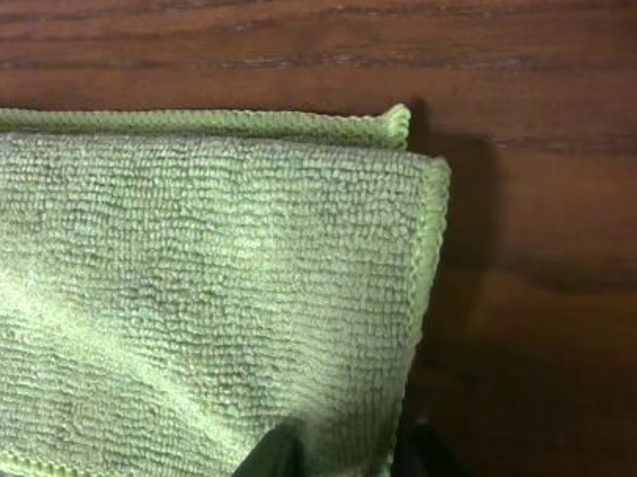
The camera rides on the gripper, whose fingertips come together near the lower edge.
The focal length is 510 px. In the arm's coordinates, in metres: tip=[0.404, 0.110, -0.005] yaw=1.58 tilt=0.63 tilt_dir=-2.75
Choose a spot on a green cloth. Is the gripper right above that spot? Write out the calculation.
Green cloth: pixel (138, 276)
Spot straight below the gripper: (341, 467)
Offset right in the picture ≈ -0.043 m
Offset up in the picture ≈ 0.036 m
Picture right, in the arm's axes = (cos(yaw), sin(yaw)) = (cos(1.58), sin(1.58)) = (-0.009, 1.000)
Picture up, in the arm's axes = (-sin(yaw), cos(yaw)) = (-1.000, -0.009)
Move = offset right · picture right + offset up · picture up = -0.043 · (-0.009, 1.000) + 0.036 · (-1.000, -0.009) = (-0.036, -0.043) m
Target = tip + move = (0.404, 0.110) + (-0.036, -0.043) = (0.368, 0.067) m
Length of the move = √((-0.036)² + (-0.043)²) = 0.056 m
Lined up (within 0.02 m)? 0.056 ≥ 0.02, so no
